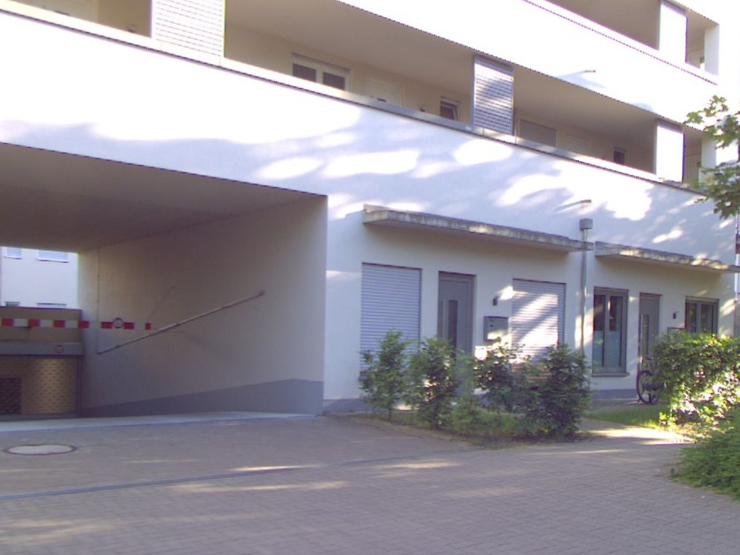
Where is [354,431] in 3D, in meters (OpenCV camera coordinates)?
(-0.21, 2.08, 10.84)

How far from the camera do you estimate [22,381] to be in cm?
2994

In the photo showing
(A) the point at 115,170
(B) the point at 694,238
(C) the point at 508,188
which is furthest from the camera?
(B) the point at 694,238

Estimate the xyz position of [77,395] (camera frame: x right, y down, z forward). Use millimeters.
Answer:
(-8834, 3443, 23856)

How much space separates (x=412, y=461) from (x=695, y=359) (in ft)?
22.4

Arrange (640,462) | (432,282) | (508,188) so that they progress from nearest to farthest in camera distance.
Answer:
(640,462) < (432,282) < (508,188)

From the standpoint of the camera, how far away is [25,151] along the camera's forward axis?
1117 cm

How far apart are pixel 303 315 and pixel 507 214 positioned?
15.9 ft

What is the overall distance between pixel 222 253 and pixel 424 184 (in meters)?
4.69

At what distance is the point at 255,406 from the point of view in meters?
15.0

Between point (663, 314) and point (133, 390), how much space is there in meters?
13.6

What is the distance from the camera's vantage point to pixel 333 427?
11156mm

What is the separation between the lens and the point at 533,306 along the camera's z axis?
16310mm

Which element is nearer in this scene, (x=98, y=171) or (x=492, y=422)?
(x=492, y=422)

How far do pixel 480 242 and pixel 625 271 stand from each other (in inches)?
187

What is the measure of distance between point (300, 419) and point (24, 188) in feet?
21.1

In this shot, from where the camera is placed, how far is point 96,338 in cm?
2280

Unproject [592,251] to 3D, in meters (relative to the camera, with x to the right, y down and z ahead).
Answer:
(5.02, -0.56, 17.46)

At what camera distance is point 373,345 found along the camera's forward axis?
1378 centimetres

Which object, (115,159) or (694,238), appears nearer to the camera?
(115,159)

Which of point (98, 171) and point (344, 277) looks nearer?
point (98, 171)

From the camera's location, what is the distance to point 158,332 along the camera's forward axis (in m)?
19.1

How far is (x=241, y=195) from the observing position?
554 inches
